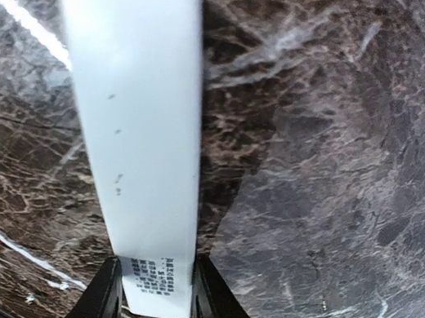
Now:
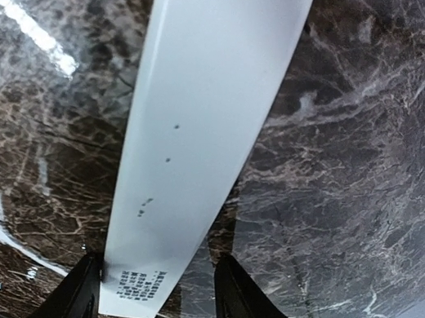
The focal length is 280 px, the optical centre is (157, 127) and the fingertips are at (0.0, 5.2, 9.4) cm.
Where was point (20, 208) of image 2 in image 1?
out of view
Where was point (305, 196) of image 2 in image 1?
[240, 175]
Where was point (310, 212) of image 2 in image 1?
[255, 196]
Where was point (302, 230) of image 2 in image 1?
[253, 218]
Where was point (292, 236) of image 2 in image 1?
[242, 225]
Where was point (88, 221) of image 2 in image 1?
[32, 198]
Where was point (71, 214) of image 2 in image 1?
[17, 192]
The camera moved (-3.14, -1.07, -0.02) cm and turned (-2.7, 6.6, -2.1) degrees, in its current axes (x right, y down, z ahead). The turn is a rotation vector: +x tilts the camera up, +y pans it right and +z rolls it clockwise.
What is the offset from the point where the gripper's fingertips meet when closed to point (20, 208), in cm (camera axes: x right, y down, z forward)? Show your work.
In image 1: out of view, so can't triangulate
Depth: about 8.0 cm
Right of the camera: about -4.4 cm
Down from the camera: about 2.6 cm
Offset = (right, down, depth) - fingertips = (-4.4, 2.6, 8.0) - (0.0, 5.2, 9.4) = (-4.4, -2.6, -1.4) cm
Would the fingertips close on that exact spot? no
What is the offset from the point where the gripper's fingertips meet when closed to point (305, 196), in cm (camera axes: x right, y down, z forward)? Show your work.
In image 1: (240, 175)
Lens distortion: too large to triangulate
Depth: about 7.5 cm
Right of the camera: about 4.5 cm
Down from the camera: about 2.1 cm
Offset = (right, down, depth) - fingertips = (4.5, 2.1, 7.5) - (0.0, 5.2, 9.4) = (4.5, -3.1, -1.9) cm
Would the fingertips close on that exact spot? no
